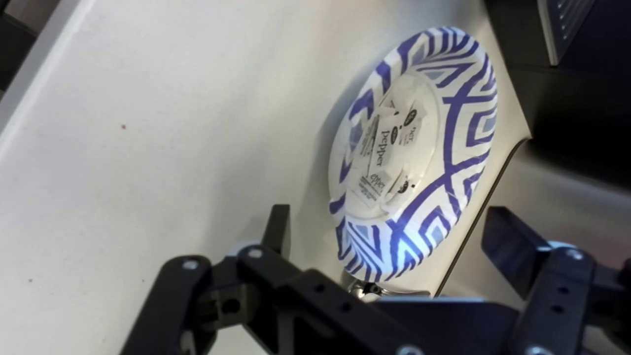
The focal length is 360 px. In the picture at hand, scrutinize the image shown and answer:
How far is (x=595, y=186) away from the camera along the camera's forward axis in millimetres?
323

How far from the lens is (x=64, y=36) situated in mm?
111

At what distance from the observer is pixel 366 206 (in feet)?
0.773

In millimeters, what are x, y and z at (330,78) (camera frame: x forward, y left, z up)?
(184, -7, 51)

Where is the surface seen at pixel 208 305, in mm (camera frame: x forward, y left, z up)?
(109, 33, -38)

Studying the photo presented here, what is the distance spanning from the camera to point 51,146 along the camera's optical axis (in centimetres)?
11.7

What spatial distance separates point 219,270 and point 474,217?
1.027ft

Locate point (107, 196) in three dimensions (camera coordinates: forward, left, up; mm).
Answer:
(133, 77, -7)

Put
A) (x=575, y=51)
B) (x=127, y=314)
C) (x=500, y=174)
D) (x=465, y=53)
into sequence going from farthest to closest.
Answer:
(x=500, y=174) > (x=575, y=51) > (x=465, y=53) > (x=127, y=314)

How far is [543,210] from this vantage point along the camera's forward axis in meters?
0.337

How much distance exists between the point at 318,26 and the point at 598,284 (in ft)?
0.477

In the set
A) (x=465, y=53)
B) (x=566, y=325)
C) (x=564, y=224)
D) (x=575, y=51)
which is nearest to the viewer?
(x=566, y=325)

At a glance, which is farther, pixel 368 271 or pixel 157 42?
pixel 368 271

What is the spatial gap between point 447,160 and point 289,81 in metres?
0.139

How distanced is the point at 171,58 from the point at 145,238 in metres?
0.072

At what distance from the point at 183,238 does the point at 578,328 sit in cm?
14.1

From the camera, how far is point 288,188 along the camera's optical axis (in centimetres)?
19.0

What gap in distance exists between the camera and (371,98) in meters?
0.161

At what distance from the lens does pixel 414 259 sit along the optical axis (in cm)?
23.8

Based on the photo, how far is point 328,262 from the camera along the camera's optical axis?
0.765 ft

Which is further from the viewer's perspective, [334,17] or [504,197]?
[504,197]

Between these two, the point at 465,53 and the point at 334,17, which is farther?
the point at 465,53

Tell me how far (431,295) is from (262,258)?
0.294m
